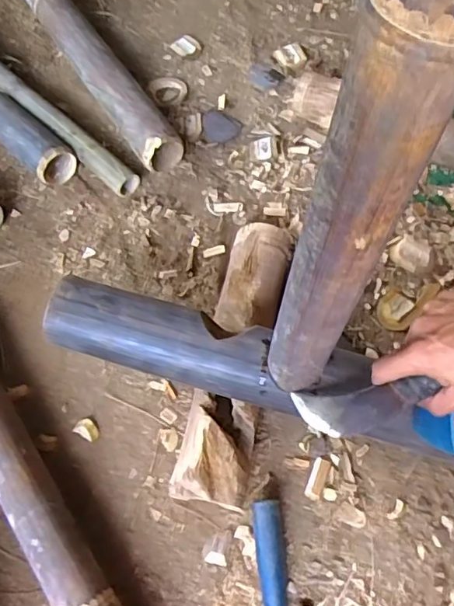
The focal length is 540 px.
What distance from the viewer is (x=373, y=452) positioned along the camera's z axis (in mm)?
561

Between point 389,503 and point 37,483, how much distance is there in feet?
1.123

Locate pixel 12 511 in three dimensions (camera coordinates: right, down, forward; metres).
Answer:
(-0.198, 0.191, 0.507)

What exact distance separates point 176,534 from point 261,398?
0.521ft

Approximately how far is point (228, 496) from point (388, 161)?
0.371 meters

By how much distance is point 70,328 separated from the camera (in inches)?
20.72

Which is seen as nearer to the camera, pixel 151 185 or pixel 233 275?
pixel 233 275

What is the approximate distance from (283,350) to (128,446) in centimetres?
22.8

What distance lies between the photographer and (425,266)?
25.88 inches

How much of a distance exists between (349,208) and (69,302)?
12.92 inches

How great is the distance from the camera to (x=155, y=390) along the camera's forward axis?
0.600m

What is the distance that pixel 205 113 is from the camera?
78.3cm

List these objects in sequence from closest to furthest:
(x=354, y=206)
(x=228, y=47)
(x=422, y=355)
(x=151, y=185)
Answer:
(x=354, y=206) → (x=422, y=355) → (x=151, y=185) → (x=228, y=47)

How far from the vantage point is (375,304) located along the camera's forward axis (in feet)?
2.111

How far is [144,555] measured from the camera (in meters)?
0.532

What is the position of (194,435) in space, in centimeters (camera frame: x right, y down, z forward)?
(-3.2, 12.9, 53.6)

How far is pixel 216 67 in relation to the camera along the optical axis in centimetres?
83.8

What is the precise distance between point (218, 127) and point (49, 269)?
315 millimetres

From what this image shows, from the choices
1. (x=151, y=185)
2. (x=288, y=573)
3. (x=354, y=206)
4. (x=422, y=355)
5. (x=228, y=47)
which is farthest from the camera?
(x=228, y=47)

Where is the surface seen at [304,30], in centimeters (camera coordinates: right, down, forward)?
(13.0, -45.8, 87.6)

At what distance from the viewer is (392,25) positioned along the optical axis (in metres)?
0.199

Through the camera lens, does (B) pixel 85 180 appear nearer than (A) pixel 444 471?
No

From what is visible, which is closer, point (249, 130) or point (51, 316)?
point (51, 316)
